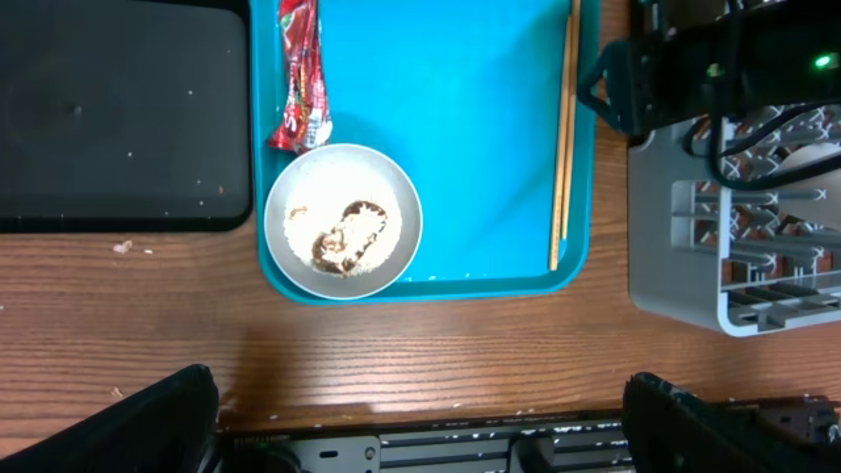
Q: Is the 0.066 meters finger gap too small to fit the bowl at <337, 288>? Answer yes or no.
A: yes
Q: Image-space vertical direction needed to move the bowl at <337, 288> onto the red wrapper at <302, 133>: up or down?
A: up
